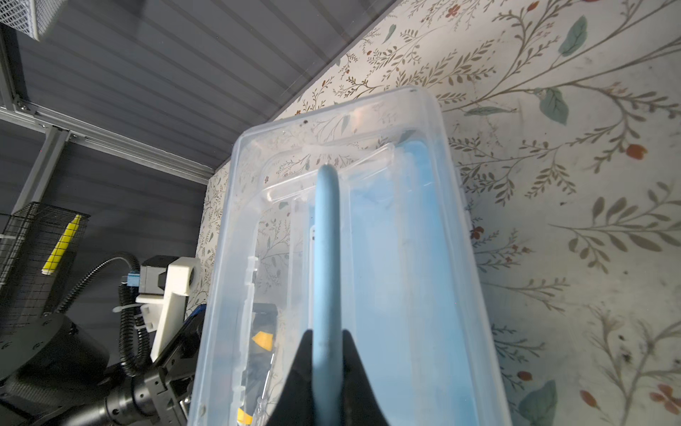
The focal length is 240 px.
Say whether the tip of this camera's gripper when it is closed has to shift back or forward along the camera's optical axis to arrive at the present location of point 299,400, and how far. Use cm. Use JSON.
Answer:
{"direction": "back", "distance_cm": 3.3}

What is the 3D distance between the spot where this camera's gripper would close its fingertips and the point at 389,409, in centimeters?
14.4

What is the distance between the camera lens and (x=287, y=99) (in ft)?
1.897

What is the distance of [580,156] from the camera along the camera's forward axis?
0.176 m

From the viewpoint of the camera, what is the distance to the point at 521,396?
16.9 centimetres

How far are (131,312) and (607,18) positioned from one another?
472 millimetres

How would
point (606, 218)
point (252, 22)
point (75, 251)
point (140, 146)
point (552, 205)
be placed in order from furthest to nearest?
point (140, 146) > point (75, 251) > point (252, 22) > point (552, 205) > point (606, 218)

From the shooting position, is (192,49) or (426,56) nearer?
(426,56)

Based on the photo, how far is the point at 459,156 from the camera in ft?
0.786

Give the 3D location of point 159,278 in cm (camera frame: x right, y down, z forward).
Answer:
(-16.3, 6.5, 23.1)

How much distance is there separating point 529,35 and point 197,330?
0.427 meters

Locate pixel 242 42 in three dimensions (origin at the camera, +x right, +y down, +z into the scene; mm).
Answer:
(-161, -292, 450)

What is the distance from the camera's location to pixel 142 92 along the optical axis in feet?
1.804

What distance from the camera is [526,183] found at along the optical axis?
196mm

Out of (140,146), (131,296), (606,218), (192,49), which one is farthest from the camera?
(140,146)

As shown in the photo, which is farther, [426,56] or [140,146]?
[140,146]

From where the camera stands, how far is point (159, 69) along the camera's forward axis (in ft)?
1.634

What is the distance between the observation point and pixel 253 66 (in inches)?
19.51

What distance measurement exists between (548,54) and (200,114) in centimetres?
67.3

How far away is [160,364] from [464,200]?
0.319 m

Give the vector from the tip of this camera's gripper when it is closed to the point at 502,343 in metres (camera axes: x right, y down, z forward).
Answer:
(0.135, 0.047, 0.088)

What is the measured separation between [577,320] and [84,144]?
994 millimetres

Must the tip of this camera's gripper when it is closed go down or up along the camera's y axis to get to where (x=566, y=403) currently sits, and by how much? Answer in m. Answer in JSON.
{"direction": "down", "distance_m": 0.068}

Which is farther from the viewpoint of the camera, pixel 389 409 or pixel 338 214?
pixel 389 409

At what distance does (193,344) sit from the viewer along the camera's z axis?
256 mm

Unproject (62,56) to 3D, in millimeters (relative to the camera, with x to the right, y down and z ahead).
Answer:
(-525, -280, 469)

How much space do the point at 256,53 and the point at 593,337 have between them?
573mm
